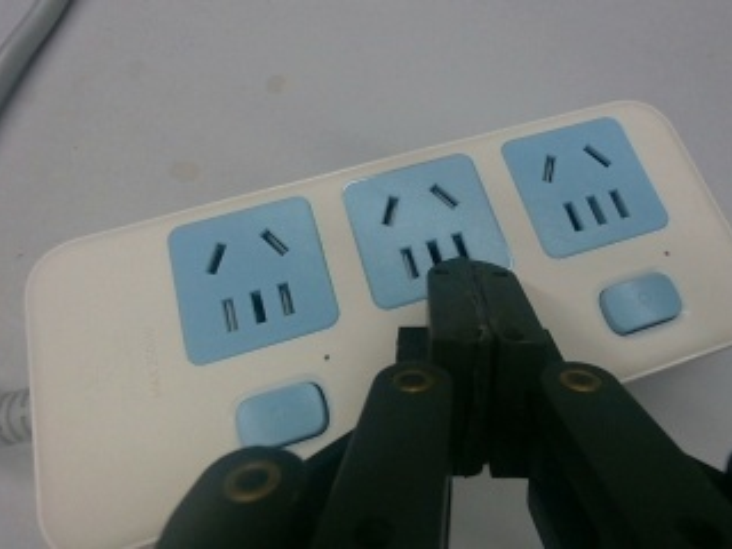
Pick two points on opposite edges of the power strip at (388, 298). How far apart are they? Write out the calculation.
Physical size ≈ 16.5 cm
Endpoints: (35, 417), (709, 190)
Size in pixels = √((709 - 35)² + (417 - 190)²) = 711 px
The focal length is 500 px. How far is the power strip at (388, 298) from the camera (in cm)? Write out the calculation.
Depth = focal length · physical size / size in pixels = 500 · 16.5 / 711 = 11.6 cm
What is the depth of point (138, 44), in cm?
17.3
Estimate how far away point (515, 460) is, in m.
0.077
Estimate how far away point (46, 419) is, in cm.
10.3
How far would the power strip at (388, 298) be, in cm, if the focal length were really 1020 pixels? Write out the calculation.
Depth = focal length · physical size / size in pixels = 1020 · 16.5 / 711 = 23.7 cm
